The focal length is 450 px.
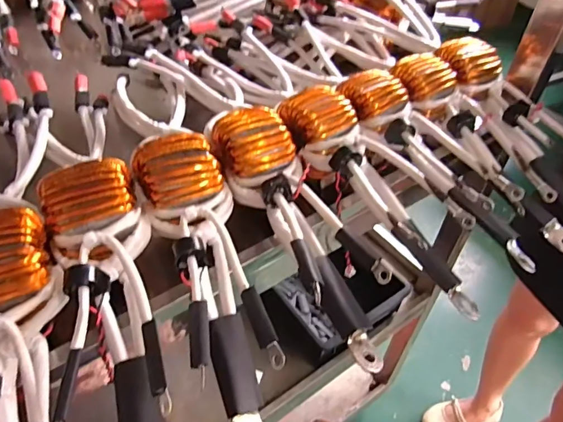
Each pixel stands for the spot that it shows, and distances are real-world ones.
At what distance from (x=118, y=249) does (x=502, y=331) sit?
0.940m

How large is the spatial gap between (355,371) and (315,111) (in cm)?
90.7

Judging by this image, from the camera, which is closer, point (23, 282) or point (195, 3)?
point (23, 282)

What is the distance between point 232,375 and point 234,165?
16.7 cm

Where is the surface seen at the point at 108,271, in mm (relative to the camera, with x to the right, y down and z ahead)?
(-123, 44, 323)

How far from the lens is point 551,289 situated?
0.753m

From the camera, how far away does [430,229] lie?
0.730 metres

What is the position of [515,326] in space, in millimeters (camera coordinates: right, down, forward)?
(497, 245, 933)

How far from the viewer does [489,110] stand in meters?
0.487

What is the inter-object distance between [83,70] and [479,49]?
60.2cm

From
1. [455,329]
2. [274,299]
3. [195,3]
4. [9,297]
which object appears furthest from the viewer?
[455,329]

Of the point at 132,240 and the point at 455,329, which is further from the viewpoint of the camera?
the point at 455,329

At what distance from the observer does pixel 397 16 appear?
1.993 ft

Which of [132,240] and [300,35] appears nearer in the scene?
[132,240]

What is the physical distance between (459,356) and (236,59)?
1181mm

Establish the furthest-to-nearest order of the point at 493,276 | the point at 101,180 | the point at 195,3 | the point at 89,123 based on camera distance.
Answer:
1. the point at 493,276
2. the point at 195,3
3. the point at 89,123
4. the point at 101,180

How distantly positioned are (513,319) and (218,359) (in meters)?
0.816

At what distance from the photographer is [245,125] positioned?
39.2 cm

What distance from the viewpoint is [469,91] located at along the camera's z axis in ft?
1.602

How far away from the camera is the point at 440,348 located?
4.584 ft

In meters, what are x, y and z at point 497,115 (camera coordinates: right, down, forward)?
(0.236, -0.104, 0.480)

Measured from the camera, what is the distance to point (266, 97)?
0.471 meters

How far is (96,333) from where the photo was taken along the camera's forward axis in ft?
1.034
